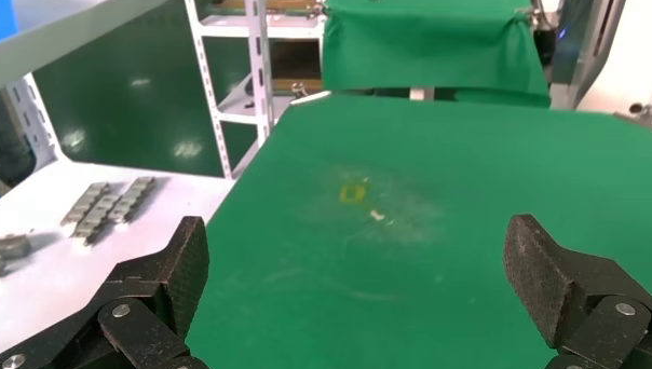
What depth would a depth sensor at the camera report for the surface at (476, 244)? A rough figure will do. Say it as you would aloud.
fifty-five centimetres
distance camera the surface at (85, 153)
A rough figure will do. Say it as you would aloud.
two hundred forty-two centimetres
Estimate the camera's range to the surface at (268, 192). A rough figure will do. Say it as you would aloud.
sixty-three centimetres
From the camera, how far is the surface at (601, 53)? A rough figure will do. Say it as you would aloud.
one hundred ninety-three centimetres
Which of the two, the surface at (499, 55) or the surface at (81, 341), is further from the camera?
the surface at (499, 55)
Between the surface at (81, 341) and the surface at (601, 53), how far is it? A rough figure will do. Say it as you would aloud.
two hundred twenty-five centimetres
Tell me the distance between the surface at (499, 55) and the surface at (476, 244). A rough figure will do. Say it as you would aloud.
one hundred five centimetres
